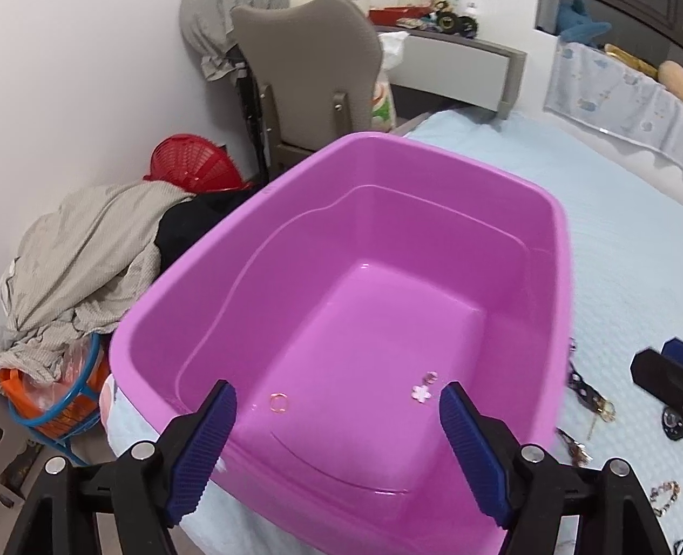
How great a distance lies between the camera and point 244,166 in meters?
1.438

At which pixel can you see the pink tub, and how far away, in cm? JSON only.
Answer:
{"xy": [563, 284], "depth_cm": 20.3}

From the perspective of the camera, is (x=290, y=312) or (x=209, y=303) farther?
(x=290, y=312)

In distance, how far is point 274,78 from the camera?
806 millimetres

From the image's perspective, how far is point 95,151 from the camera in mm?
799

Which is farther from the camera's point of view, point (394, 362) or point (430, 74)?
point (430, 74)

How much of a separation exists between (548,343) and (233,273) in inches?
9.21

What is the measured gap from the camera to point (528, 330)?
0.228m

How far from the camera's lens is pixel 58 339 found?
22.08 inches

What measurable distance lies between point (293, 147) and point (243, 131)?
0.491m

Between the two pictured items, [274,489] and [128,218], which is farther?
[128,218]

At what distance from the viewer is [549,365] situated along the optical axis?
0.524 feet

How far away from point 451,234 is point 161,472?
1.243 feet

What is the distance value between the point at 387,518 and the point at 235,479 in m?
0.207

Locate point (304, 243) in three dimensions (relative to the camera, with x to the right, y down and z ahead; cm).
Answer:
(-3.7, -3.5, 33.7)

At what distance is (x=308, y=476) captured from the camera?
0.907ft

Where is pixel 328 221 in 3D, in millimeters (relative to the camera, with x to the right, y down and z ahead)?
(-15, -62, 361)

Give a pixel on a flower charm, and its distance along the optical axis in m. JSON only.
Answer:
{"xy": [423, 390], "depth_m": 0.338}

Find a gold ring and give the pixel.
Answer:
[279,403]

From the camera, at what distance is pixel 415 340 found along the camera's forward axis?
0.383 m
